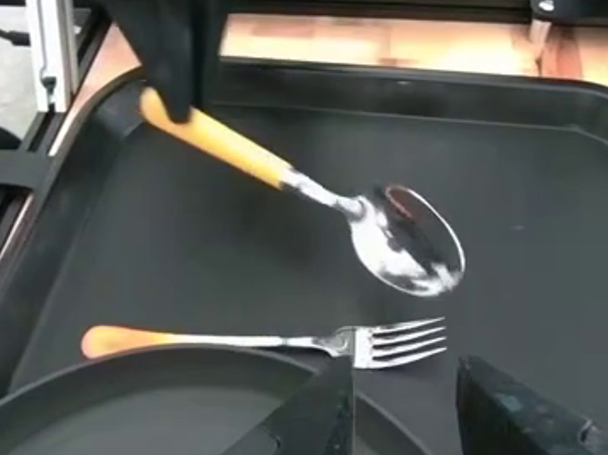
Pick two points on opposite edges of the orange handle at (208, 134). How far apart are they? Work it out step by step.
Actual size ≈ 8.2 cm
Edges: (139, 99), (282, 172)
Apparent size = √((282 − 139)² + (172 − 99)²) = 161 px
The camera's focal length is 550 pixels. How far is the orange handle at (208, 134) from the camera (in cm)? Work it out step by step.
Distance from the camera = focal length × actual size ÷ apparent size = 550 × 8.2 ÷ 161 = 28.0 cm
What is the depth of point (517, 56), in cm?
37.0
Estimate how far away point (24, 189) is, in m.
0.311
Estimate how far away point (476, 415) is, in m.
0.092
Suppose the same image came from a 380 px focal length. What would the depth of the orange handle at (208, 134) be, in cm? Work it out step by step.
Distance from the camera = focal length × actual size ÷ apparent size = 380 × 8.2 ÷ 161 = 19.4 cm
